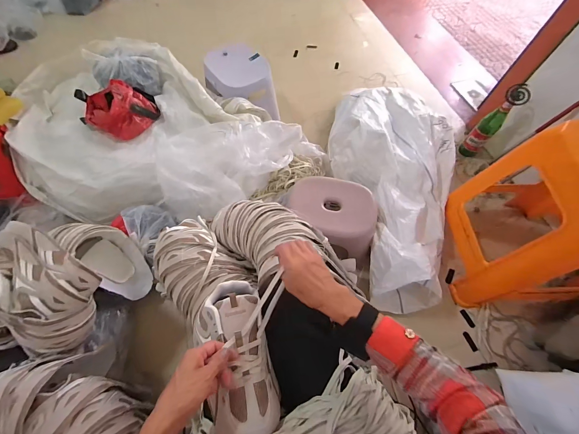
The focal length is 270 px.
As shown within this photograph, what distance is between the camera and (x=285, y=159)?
91.4 centimetres

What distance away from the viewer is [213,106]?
0.993 m

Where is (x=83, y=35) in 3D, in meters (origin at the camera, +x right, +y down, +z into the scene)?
(-1.347, -1.187, 1.727)

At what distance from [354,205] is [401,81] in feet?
3.211

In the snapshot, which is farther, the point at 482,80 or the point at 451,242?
the point at 482,80

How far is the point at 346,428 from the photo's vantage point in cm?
37.9

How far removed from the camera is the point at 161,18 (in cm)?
173.8

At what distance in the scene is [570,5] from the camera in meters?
0.856

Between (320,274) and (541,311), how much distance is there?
38.03 inches

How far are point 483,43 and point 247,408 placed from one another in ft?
7.190

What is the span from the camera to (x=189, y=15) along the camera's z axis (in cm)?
174.6

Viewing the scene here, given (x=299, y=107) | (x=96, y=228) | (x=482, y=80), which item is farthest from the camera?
(x=482, y=80)

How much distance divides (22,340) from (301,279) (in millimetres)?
672

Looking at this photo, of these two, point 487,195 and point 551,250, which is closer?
point 551,250

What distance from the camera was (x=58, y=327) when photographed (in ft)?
1.972

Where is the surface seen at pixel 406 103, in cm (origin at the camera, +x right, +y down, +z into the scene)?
(44.5, -43.3, 103.7)

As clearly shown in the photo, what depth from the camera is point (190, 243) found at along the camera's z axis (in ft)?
2.072

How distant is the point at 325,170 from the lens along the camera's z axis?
1.057m

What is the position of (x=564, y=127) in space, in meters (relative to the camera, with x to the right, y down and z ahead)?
(0.628, -0.203, 0.632)

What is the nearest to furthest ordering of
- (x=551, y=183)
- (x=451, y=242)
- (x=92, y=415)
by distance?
(x=92, y=415) → (x=551, y=183) → (x=451, y=242)

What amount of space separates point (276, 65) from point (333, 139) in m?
0.637

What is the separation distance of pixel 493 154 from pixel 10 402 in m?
1.672

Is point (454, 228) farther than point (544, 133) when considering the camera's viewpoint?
Yes
